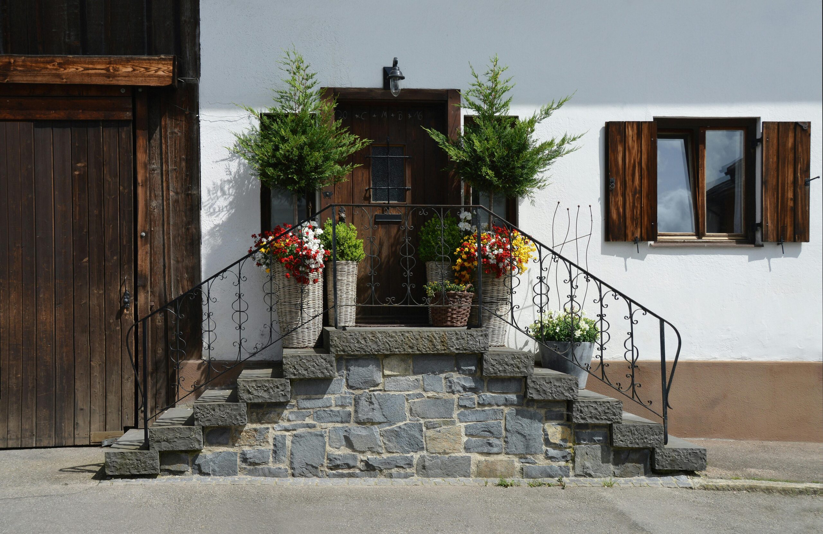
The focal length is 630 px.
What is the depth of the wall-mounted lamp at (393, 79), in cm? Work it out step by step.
Endpoints: (394, 57), (395, 96)
Actual size: about 33.5 cm
Size in pixels = sqrt((395 - 394)^2 + (96 - 57)^2) = 39 px
Distance from the camera = focal length * actual size / size in pixels = 630 * 33.5 / 39 = 541.2 cm
